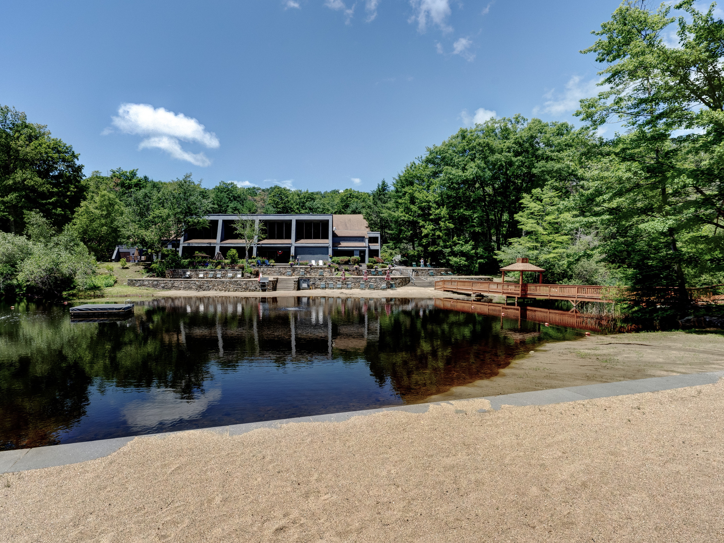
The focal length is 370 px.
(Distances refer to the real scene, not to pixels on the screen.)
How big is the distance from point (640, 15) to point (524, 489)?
20.7m

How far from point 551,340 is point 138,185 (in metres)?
78.3

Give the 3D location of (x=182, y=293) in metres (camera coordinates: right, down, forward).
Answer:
(-16.60, 2.08, 32.54)

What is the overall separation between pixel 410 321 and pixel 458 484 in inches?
613

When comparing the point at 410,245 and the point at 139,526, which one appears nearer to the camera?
the point at 139,526

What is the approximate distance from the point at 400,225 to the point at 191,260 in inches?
993

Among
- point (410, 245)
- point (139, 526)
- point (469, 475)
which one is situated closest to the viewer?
point (139, 526)

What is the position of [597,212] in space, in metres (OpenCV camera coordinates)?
(10.42, -2.56, 17.56)

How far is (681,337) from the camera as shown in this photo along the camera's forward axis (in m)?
13.4

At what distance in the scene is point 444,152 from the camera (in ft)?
142

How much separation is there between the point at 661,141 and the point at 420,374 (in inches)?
539

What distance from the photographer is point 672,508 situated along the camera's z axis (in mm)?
3615

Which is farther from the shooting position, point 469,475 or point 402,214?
point 402,214

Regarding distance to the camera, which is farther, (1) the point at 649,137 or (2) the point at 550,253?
(2) the point at 550,253

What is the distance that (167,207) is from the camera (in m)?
41.4

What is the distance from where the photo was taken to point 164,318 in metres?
19.3

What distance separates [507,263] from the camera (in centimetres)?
3351

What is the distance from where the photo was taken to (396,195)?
46987mm

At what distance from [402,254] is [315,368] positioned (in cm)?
3833

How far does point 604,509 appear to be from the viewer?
355cm

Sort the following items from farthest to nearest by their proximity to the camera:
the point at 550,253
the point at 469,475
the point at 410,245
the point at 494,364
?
the point at 410,245
the point at 550,253
the point at 494,364
the point at 469,475

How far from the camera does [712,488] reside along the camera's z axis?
396cm

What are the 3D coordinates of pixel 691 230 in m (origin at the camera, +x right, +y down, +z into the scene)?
(13.40, -1.62, 16.36)
